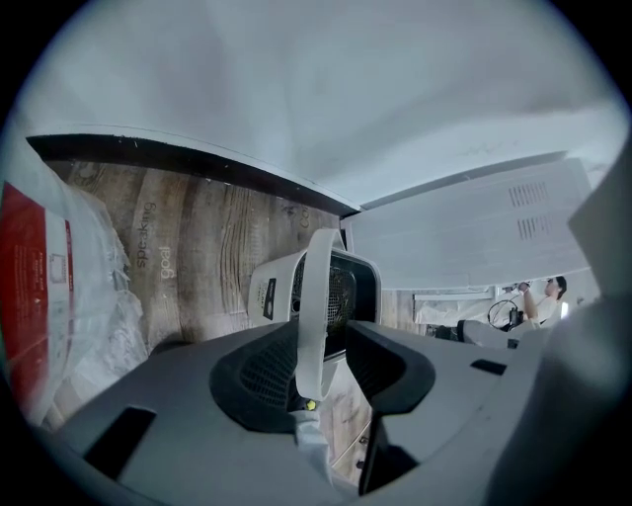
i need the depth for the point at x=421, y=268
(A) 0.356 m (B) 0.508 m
(A)
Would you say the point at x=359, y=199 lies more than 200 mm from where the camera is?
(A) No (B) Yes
(B)
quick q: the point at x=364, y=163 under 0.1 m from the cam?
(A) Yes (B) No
(B)
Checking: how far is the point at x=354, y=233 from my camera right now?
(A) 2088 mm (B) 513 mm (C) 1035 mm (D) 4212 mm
(B)
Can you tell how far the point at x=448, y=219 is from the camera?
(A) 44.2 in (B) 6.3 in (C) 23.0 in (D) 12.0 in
(D)
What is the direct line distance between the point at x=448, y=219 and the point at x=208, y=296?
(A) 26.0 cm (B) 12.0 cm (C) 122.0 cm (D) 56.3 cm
(D)
